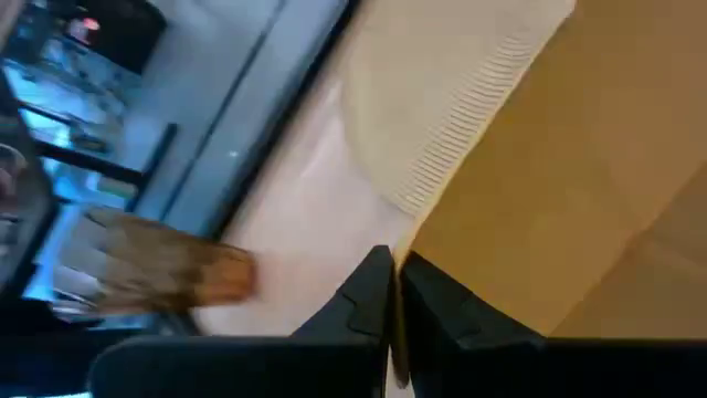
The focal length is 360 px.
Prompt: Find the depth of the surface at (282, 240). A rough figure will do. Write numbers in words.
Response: Thirty-eight centimetres

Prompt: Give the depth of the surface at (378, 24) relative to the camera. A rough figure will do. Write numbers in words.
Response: Thirty-nine centimetres

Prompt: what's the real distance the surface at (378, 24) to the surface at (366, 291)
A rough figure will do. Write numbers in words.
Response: Thirty-eight centimetres

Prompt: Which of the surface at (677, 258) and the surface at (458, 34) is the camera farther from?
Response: The surface at (458, 34)

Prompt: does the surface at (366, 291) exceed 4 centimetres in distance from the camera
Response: Yes

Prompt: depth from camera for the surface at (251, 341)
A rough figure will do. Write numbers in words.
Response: Three centimetres

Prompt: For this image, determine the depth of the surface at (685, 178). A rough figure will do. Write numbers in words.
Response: Twenty-one centimetres

